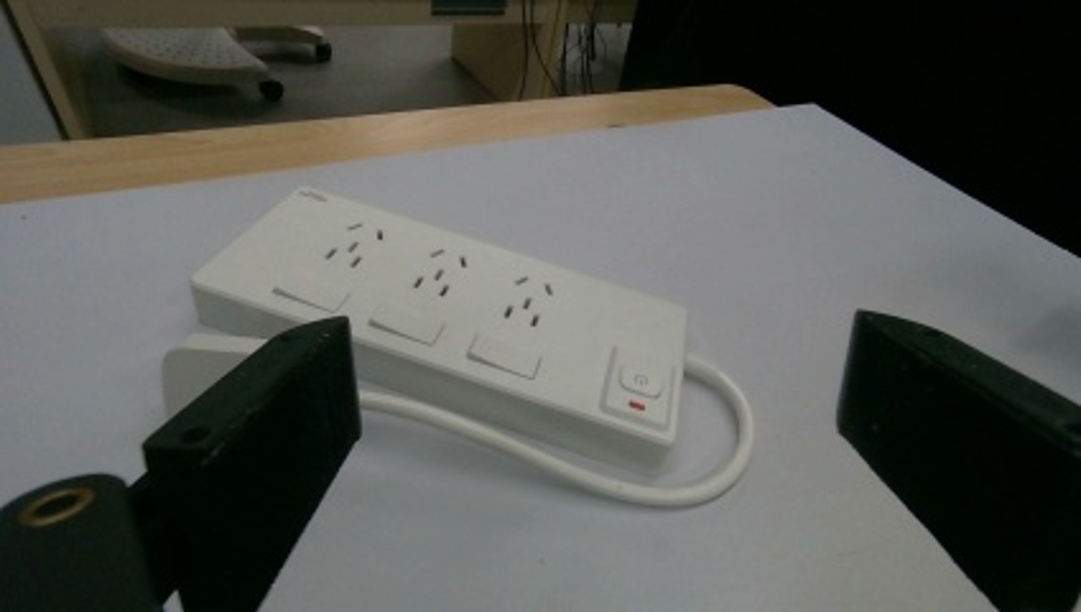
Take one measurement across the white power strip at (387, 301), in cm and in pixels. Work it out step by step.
Actual size ≈ 20.9 cm
Endpoints: (225, 250), (680, 395)
Size in pixels = sqrt((680 - 225)^2 + (395 - 250)^2) = 478 px
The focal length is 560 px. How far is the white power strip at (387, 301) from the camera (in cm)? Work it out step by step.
Distance from the camera = focal length * actual size / size in pixels = 560 * 20.9 / 478 = 24.5 cm
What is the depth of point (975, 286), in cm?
39.4
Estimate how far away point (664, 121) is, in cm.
53.7
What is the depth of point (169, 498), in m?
0.061
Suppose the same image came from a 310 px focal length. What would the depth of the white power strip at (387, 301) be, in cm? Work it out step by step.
Distance from the camera = focal length * actual size / size in pixels = 310 * 20.9 / 478 = 13.6 cm
